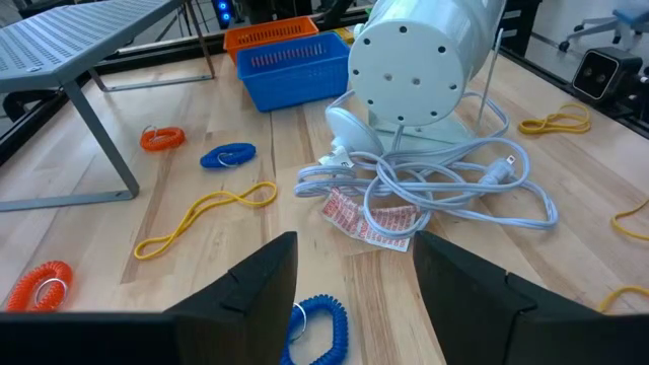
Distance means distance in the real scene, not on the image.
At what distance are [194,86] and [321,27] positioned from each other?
11.51 inches

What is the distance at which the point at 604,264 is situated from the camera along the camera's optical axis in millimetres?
225

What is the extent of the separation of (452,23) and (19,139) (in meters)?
0.583

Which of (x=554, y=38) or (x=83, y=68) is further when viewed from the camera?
(x=554, y=38)

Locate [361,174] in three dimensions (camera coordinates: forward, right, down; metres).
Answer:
(0.314, 0.032, -0.010)

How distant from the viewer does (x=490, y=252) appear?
24.4 cm

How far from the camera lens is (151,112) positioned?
0.500 metres

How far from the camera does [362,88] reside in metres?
0.268

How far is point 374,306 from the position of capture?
22.3 cm

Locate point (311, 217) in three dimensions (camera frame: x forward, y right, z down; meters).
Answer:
(0.292, -0.014, 0.028)

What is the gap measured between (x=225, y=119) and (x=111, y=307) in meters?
0.277

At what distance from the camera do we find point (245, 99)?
49.0 cm

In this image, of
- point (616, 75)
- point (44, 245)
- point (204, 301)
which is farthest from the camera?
point (616, 75)

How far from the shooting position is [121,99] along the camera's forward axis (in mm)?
555

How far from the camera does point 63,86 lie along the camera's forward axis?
26.4 centimetres

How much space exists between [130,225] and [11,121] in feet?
1.248

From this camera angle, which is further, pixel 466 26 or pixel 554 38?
pixel 554 38
